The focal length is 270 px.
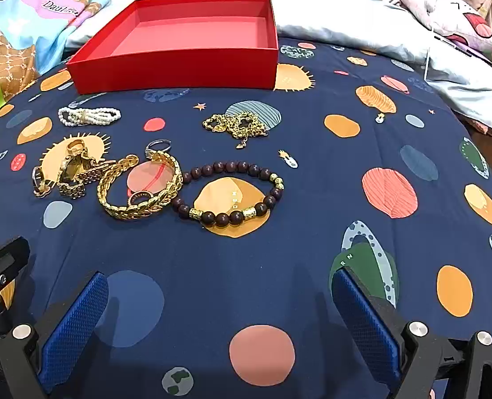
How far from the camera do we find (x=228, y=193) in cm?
17.6

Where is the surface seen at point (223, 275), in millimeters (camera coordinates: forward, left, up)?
(137, 11, -39)

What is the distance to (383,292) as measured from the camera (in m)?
0.13

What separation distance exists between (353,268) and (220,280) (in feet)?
0.24

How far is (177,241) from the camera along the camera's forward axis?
150 mm

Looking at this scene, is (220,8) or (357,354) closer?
(357,354)

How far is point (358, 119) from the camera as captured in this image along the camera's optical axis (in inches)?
9.50

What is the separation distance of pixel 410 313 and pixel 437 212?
8.7 cm

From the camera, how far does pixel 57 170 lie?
18.7 centimetres

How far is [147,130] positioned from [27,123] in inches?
6.82

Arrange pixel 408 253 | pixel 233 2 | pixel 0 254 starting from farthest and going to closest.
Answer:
pixel 233 2 → pixel 408 253 → pixel 0 254

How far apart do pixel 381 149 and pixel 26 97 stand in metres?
0.47

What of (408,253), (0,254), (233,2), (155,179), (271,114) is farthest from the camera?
(233,2)

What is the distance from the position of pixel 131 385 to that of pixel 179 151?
0.16 metres

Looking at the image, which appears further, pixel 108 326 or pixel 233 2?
pixel 233 2

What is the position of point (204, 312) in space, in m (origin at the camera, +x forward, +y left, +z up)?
(0.124, 0.019, -0.054)

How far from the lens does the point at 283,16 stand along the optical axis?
42.6 centimetres

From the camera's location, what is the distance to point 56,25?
39.2 cm

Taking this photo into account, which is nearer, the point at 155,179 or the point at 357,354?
the point at 357,354

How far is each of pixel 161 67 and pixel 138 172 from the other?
13.4 centimetres

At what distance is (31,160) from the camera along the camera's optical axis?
19.4 cm

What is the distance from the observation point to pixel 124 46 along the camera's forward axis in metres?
0.34

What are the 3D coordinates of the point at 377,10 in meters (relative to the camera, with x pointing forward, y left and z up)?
(0.731, -0.486, 0.665)
